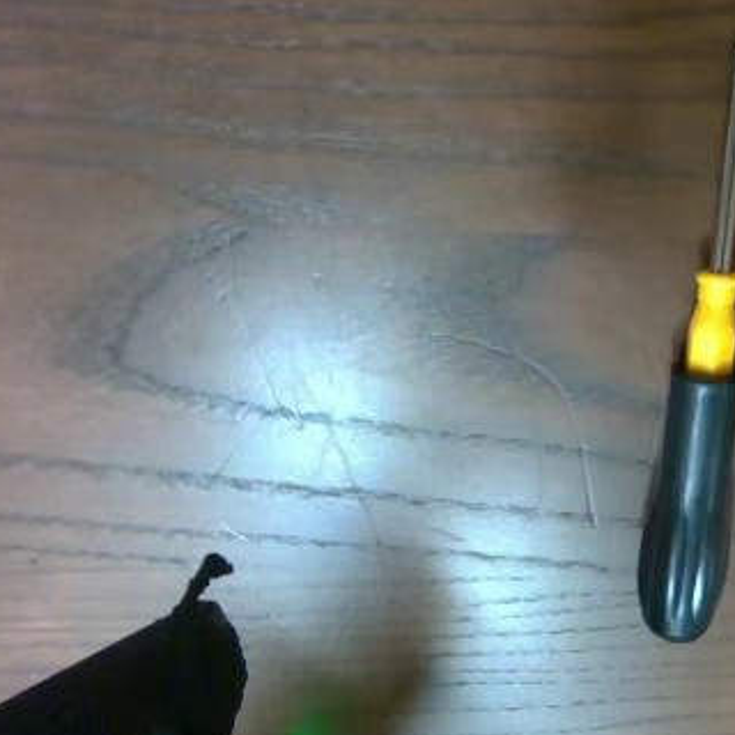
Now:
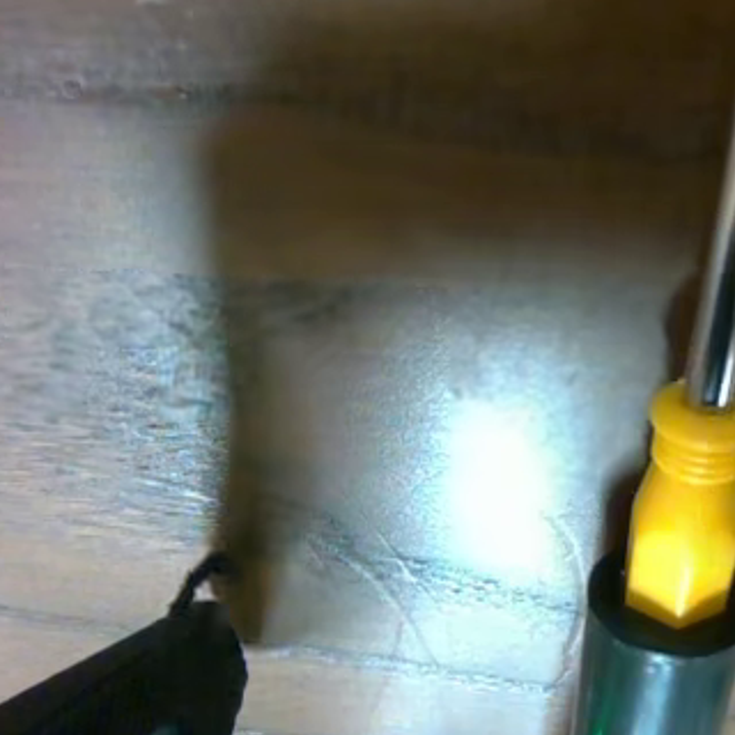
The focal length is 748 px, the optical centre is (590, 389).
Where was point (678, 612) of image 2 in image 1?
[712, 367]
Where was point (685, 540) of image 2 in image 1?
[714, 332]
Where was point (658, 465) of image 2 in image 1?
[699, 298]
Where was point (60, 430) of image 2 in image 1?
[425, 309]
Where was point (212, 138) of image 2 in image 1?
[523, 174]
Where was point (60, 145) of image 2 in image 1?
[463, 178]
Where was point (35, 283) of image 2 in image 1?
[435, 237]
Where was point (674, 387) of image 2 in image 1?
[705, 269]
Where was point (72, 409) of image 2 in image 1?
[434, 298]
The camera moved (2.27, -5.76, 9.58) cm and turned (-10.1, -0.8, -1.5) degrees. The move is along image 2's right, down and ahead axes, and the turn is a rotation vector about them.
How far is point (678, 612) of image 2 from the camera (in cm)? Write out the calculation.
In image 1: (712, 367)
Lens distortion: small
Corrected for the turn = (712, 367) rotated by (10.1, 0.8, 1.5) degrees = (728, 236)
Shift in y = 236 - 612 = -376 px
Pixels from centre = 236 - 389 = -153 px
Depth = (focal length * move down - pixels from centre * move ahead) / shift = (748 * (-5.76) - (-153) * 9.58) / (-376) = (-4308.48 - (-1465.74)) / (-376) = -2842.74 / (-376) = 7.6 cm
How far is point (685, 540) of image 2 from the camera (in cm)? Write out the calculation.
In image 1: (714, 332)
Lens distortion: small
Corrected for the turn = (714, 332) rotated by (10.1, 0.8, 1.5) degrees = (732, 199)
Shift in y = 199 - 540 = -341 px
Pixels from centre = 199 - 389 = -190 px
Depth = (focal length * move down - pixels from centre * move ahead) / shift = (748 * (-5.76) - (-190) * 9.58) / (-341) = (-4308.48 - (-1820.2)) / (-341) = -2488.28 / (-341) = 7.3 cm
